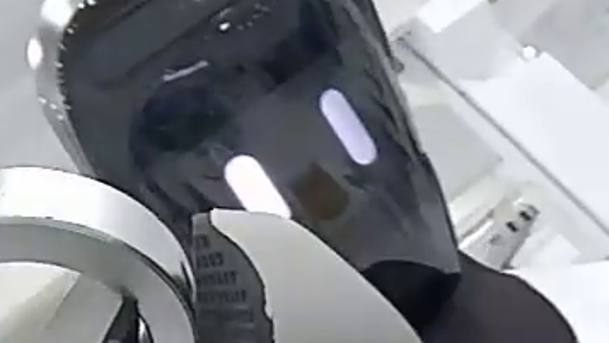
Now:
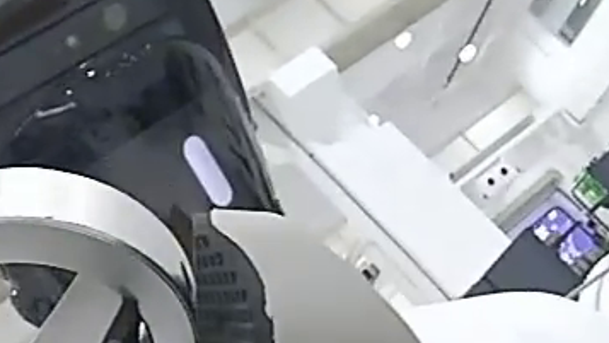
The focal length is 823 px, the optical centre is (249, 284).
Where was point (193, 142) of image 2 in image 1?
[331, 95]
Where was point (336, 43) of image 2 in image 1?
out of view
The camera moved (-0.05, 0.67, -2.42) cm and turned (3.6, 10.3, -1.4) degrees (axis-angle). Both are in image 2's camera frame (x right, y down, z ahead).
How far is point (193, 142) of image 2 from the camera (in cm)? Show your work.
Same point in image 1: (331, 95)
Lens distortion: small
Corrected for the turn = (331, 95) rotated by (-3.6, -10.3, 1.4) degrees = (186, 149)
Shift in x = 186 - 193 = -7 px, too small to triangulate
Estimated depth: about 38.0 cm
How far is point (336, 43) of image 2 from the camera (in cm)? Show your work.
Same point in image 1: out of view, so can't triangulate
Estimated depth: about 479.5 cm
